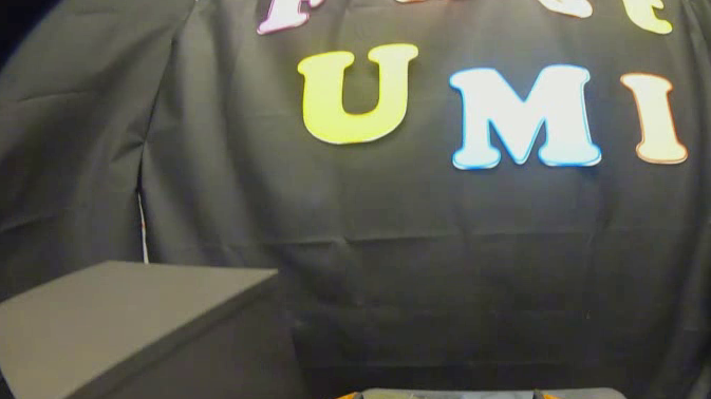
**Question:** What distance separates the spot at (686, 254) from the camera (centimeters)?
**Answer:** 55.8 centimetres

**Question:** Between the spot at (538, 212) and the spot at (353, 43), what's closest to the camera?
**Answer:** the spot at (538, 212)

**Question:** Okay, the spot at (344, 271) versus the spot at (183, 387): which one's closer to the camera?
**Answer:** the spot at (183, 387)

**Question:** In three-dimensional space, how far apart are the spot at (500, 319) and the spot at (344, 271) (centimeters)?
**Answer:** 41.1 centimetres

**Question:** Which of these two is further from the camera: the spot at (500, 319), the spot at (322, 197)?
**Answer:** the spot at (322, 197)

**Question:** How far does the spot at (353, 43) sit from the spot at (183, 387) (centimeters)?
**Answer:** 97.0 centimetres

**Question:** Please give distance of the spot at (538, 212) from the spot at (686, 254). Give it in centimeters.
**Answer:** 43.4 centimetres

